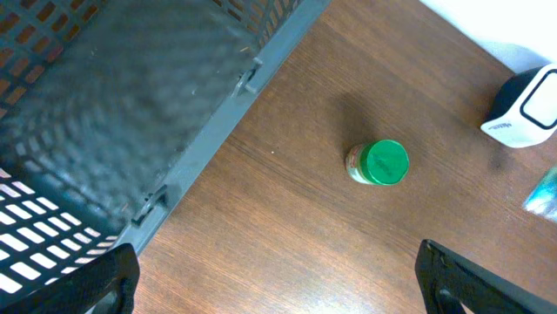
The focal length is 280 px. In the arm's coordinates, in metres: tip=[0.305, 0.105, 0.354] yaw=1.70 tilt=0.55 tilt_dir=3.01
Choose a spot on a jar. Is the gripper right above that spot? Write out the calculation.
Jar: pixel (378, 161)
Spot straight below the gripper: (242, 193)
Offset right in the image ≈ 0.189 m
Offset up in the image ≈ 0.052 m
Image right, in the arm's axes = (cos(yaw), sin(yaw)) = (cos(1.70), sin(1.70)) = (-0.129, 0.992)
Image up, in the arm's axes = (-sin(yaw), cos(yaw)) = (-0.992, -0.129)
Move = offset right * image right + offset up * image up = 0.189 * (-0.129, 0.992) + 0.052 * (-0.992, -0.129) = (-0.076, 0.181) m
New position = tip + move = (0.305, 0.105) + (-0.076, 0.181) = (0.229, 0.286) m
Distance to move = sqrt((-0.076)^2 + 0.181^2) = 0.196 m
Lined up (within 0.02 m)? 0.196 >= 0.02, so no
